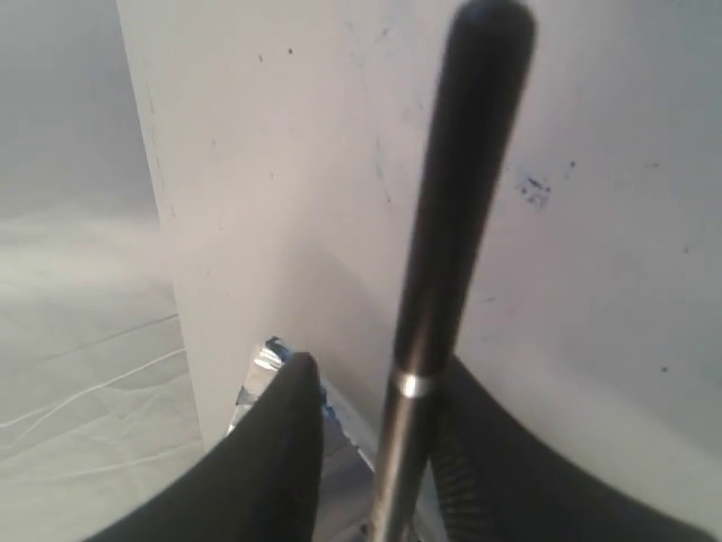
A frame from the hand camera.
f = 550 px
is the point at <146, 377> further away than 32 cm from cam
yes

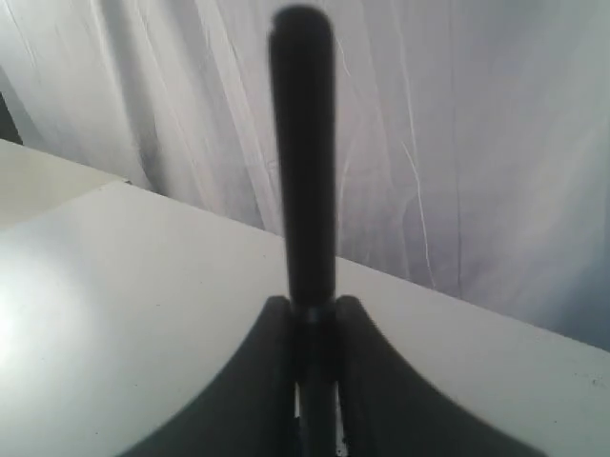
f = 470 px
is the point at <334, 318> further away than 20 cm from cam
no

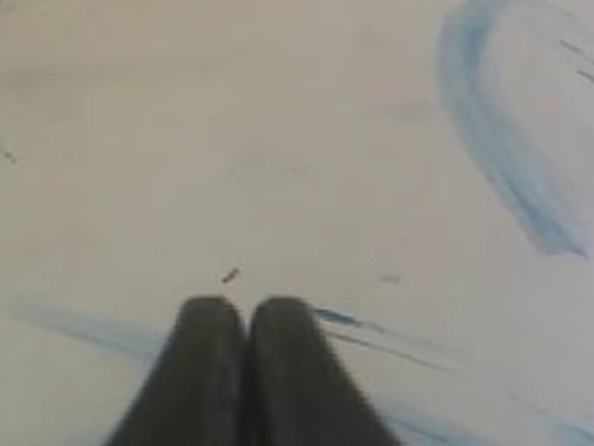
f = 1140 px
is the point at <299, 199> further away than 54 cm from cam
no

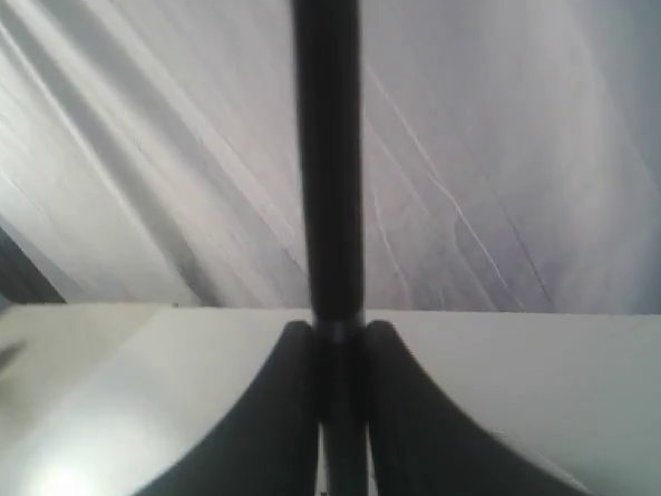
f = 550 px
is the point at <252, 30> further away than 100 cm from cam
no

